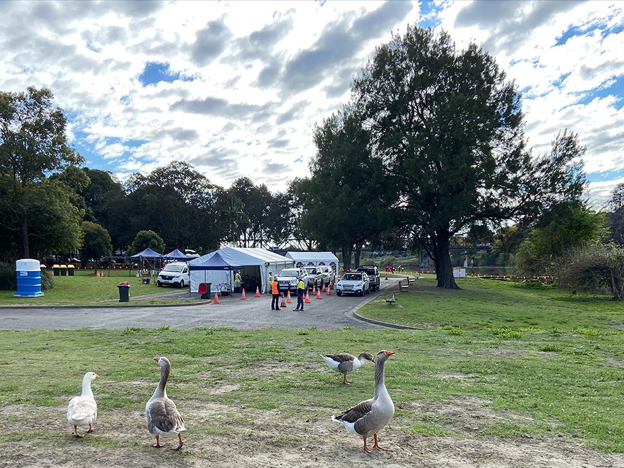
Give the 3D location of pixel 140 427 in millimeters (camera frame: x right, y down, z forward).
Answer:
(-2079, 2339, 5735)

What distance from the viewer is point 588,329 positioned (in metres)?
15.8

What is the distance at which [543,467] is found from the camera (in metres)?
4.95

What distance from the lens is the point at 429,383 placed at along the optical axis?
816 cm

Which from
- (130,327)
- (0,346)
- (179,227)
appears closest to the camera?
(0,346)

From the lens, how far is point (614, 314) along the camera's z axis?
23.3m

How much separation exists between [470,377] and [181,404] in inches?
196

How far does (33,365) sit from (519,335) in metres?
12.2

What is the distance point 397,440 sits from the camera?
561cm

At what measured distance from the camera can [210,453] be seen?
5030mm

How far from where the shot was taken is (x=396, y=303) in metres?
25.2

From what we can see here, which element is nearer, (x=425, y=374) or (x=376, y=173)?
(x=425, y=374)

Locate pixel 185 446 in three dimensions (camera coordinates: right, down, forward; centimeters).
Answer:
(-138, 232, 521)

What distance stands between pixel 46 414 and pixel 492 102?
3727 centimetres

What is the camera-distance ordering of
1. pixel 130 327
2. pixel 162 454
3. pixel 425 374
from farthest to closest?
pixel 130 327
pixel 425 374
pixel 162 454

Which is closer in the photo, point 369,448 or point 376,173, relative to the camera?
point 369,448

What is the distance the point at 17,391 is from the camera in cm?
707

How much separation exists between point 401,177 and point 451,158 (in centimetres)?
387

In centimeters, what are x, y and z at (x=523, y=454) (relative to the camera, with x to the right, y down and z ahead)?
(220, 231, 528)

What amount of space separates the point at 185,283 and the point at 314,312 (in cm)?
1897

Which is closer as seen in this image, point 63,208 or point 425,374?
point 425,374

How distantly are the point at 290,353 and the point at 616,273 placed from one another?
29.0m

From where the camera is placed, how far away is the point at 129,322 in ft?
55.9
